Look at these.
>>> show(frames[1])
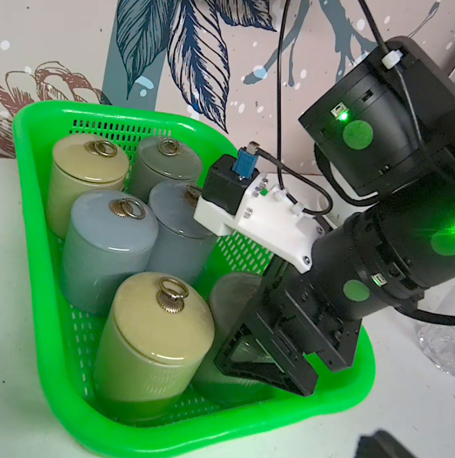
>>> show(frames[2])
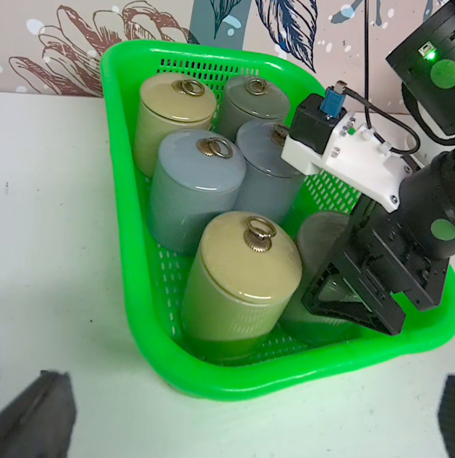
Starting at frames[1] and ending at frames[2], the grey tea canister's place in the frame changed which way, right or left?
Right

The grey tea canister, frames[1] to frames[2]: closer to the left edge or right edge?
Right edge

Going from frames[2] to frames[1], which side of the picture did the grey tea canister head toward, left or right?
Left

